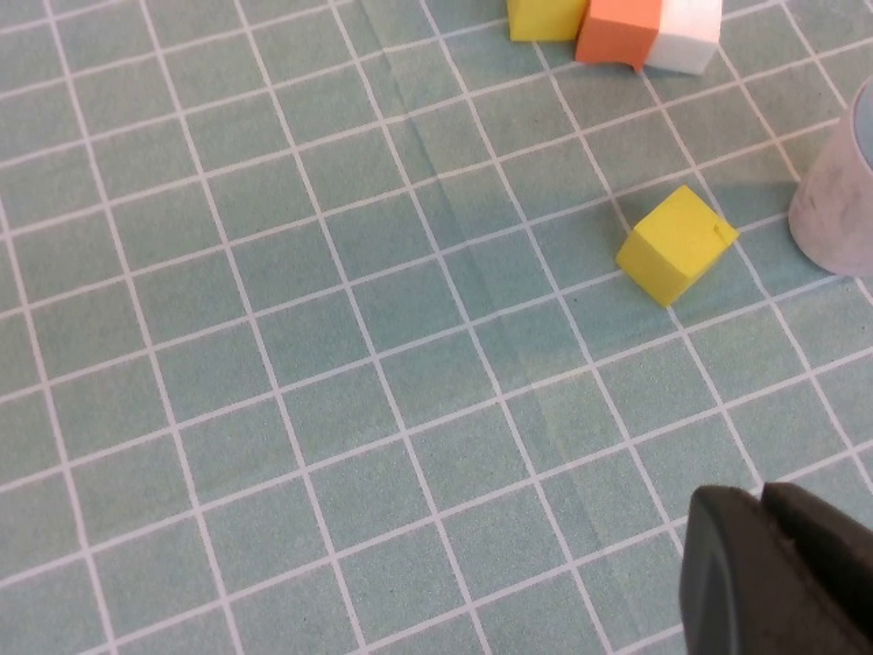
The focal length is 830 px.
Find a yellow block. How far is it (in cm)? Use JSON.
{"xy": [677, 242], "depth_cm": 37.6}
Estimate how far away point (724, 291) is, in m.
0.409
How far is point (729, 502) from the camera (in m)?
0.106
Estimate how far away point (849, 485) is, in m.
0.380
